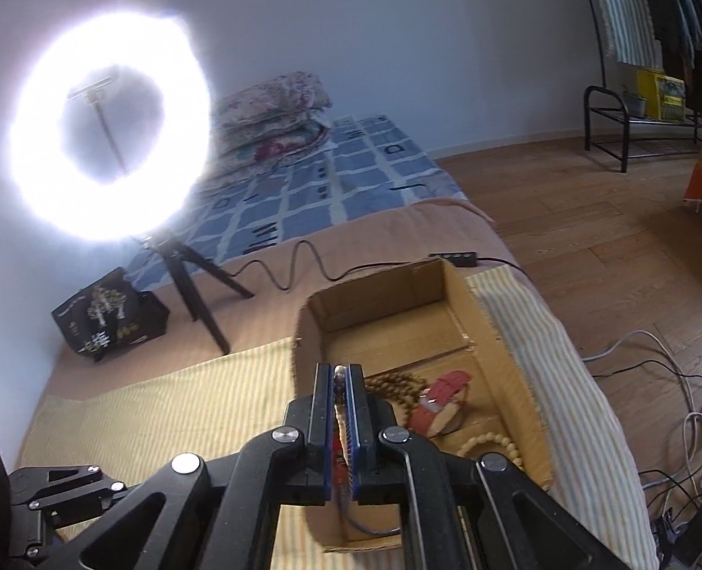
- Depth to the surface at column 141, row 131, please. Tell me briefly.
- The depth of the surface at column 141, row 131 is 272 mm.
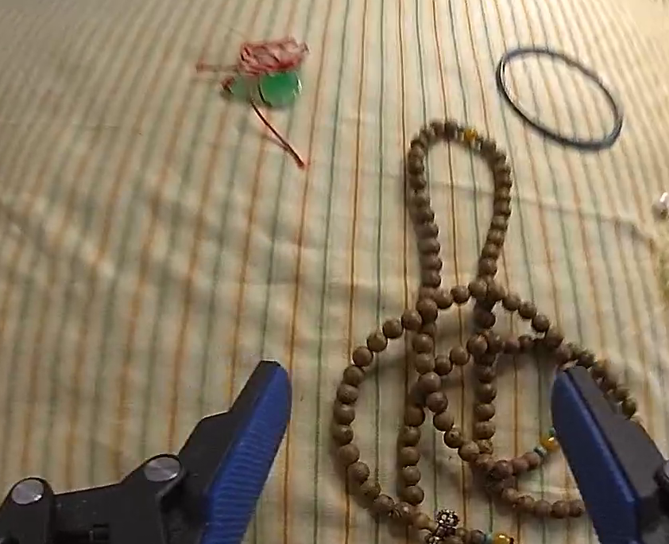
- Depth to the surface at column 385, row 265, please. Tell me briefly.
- The depth of the surface at column 385, row 265 is 174 mm.
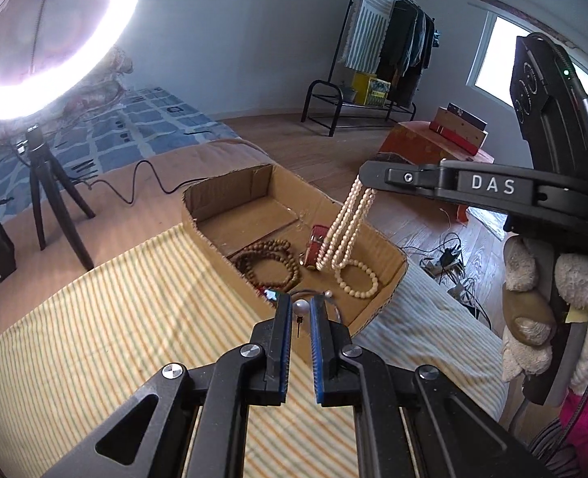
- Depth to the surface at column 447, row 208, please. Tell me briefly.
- The depth of the surface at column 447, row 208 is 1289 mm.
